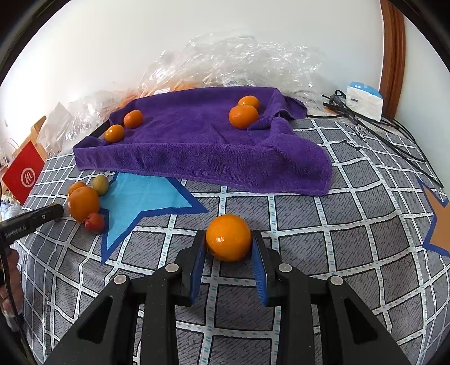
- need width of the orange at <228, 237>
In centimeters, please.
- Approximately 2.8 centimeters.
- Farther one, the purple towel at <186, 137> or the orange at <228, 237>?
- The purple towel.
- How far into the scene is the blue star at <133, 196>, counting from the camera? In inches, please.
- Approximately 6.6 inches.
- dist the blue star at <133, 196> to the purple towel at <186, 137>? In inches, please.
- Approximately 4.2 inches.
